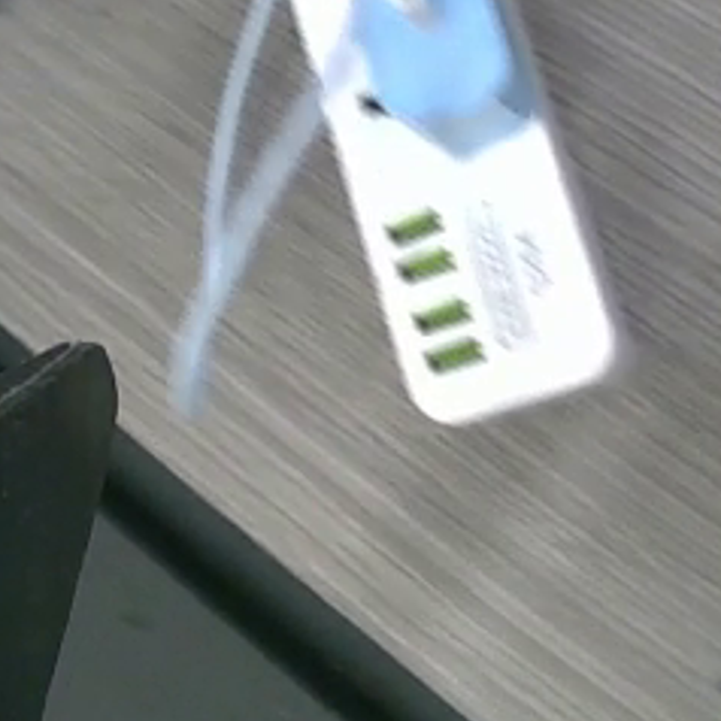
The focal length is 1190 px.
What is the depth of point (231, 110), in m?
0.323
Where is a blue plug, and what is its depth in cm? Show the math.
Position in the image: (428, 10)
Edge pixels: (367, 59), (504, 10)
Apparent size = √((504 - 367)² + (59 - 10)²) = 145 px
True size ≈ 2.9 cm
Depth = focal length · true size / apparent size = 1190 · 2.9 / 145 = 23.8 cm
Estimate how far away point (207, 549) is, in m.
0.315
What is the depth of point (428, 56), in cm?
23.6
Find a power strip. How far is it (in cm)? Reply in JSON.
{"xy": [480, 246], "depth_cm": 27.2}
